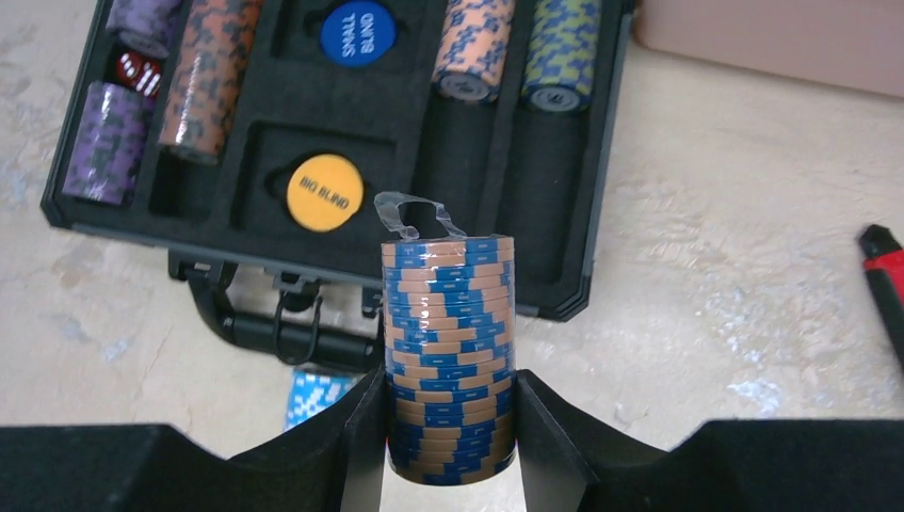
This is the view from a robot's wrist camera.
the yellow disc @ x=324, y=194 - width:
50 millimetres
